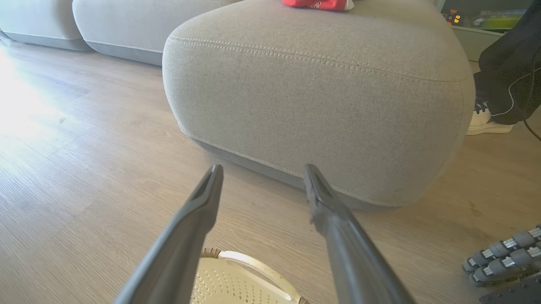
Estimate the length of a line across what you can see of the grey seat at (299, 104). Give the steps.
Actual span ≈ 53.7 cm
Edge pixels: (170, 104), (472, 104)
Span in pixels = 472 - 170 = 302 px
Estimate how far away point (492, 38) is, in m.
1.049
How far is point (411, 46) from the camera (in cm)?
27.5
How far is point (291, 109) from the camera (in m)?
0.331
